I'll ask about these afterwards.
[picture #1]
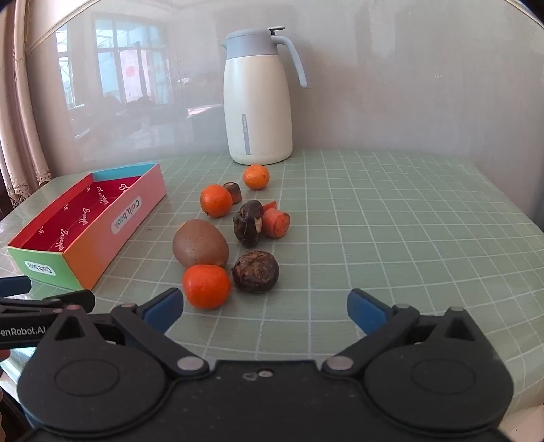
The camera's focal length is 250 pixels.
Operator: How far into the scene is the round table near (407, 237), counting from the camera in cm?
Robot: ~26.1 cm
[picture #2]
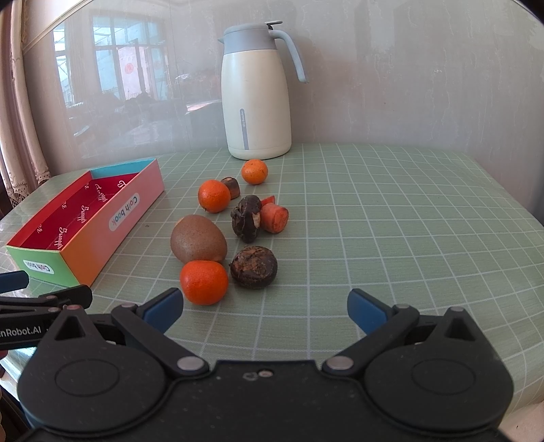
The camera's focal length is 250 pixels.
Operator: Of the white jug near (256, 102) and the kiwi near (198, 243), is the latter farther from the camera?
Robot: No
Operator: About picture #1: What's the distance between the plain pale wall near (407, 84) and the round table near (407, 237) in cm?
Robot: ~41.1 cm
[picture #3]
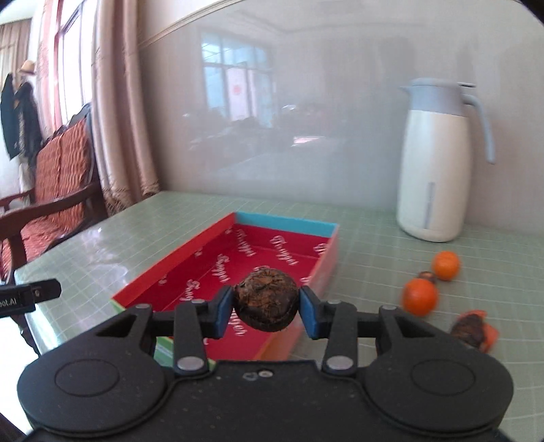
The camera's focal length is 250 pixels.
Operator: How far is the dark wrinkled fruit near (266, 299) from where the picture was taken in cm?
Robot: ~11.0 cm
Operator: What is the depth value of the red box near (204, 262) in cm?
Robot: ~34.7 cm
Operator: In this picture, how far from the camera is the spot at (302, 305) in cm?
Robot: ~11.0 cm
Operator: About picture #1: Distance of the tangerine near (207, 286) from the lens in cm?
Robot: ~19.0 cm
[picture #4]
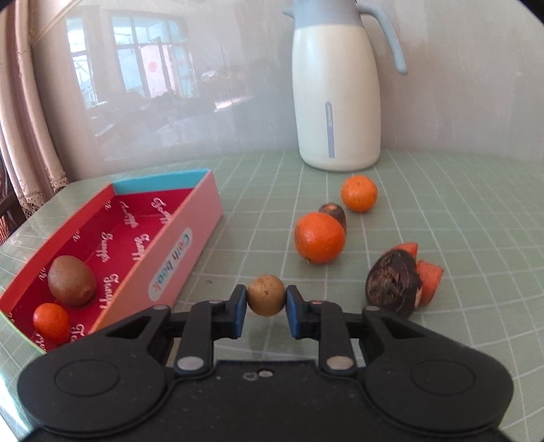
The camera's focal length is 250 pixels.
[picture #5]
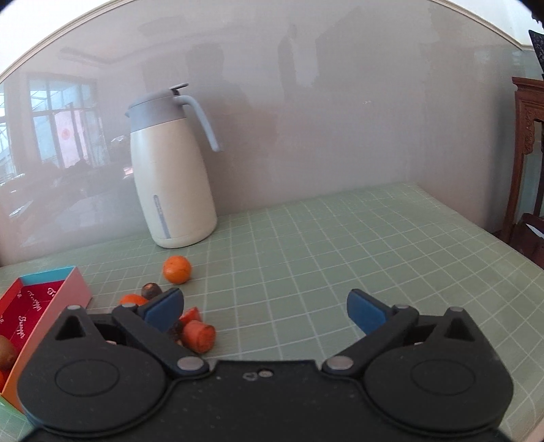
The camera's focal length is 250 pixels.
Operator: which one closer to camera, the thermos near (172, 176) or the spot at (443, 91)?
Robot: The thermos near (172, 176)
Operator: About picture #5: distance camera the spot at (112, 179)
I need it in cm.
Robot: ~47.8 cm
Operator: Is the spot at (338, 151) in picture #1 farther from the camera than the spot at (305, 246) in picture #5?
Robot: Yes
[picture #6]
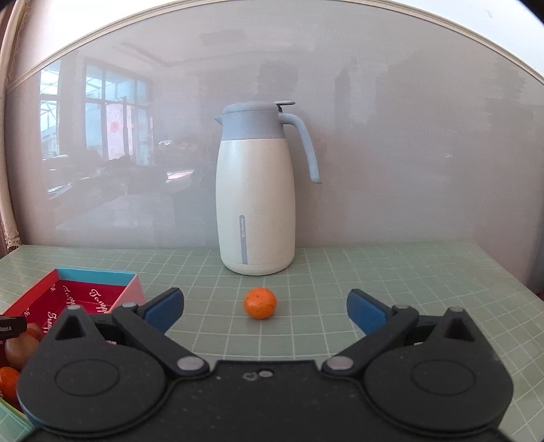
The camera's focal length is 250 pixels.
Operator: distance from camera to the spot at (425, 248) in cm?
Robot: ~45.6 cm
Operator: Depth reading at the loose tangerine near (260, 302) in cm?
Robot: ~29.0 cm
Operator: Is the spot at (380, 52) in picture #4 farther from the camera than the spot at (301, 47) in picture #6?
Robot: No
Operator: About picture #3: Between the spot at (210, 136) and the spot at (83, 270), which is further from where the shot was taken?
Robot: The spot at (210, 136)
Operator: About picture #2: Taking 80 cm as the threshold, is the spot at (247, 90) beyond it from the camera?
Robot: No
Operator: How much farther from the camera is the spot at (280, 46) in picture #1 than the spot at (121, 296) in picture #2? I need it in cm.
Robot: 19.8 cm
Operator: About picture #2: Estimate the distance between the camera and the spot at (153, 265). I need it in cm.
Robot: ~25.4 cm
